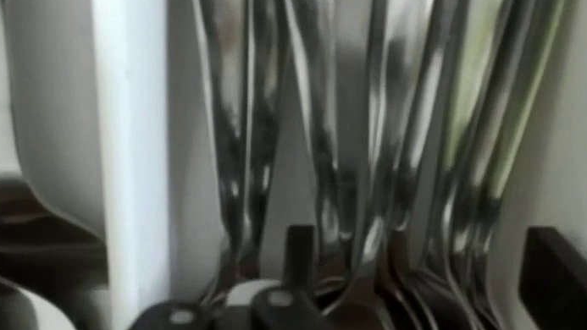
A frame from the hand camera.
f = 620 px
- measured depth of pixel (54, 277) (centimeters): 16.8
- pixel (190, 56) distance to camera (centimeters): 15.6
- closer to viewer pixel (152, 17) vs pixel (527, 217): pixel (152, 17)
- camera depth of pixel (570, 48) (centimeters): 15.6
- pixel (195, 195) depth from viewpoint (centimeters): 17.0
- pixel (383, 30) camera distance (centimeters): 15.8
